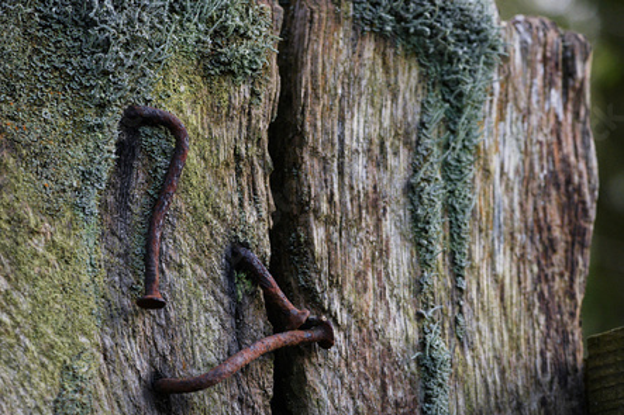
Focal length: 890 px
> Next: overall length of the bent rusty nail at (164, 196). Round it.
3in.
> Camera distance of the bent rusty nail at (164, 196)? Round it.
12in.
